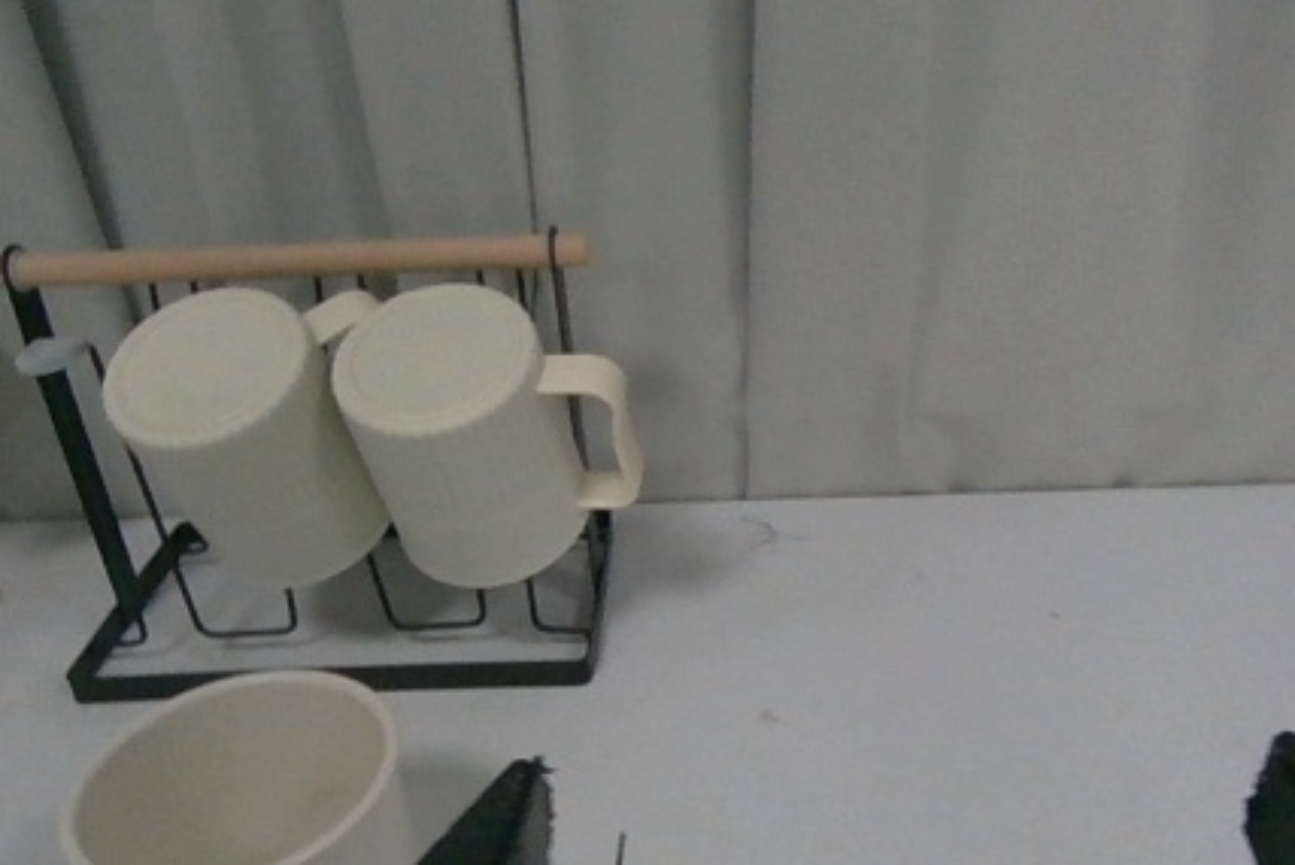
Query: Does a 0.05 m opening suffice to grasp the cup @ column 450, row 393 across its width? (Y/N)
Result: N.
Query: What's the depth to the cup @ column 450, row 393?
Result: 0.422 m.
